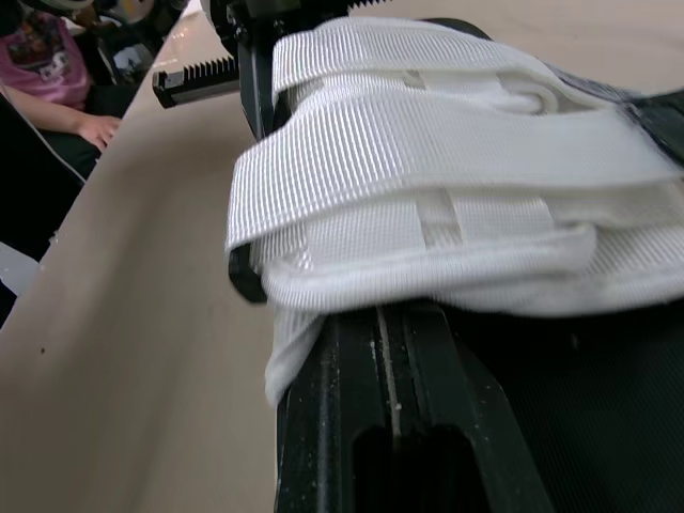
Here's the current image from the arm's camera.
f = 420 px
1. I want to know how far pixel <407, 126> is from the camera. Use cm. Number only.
7.7
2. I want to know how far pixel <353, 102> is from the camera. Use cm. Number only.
8.2
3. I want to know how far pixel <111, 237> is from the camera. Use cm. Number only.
20.4
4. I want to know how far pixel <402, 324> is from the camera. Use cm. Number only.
6.6
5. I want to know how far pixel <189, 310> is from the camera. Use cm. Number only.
15.5
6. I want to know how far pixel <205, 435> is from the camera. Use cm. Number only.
11.8
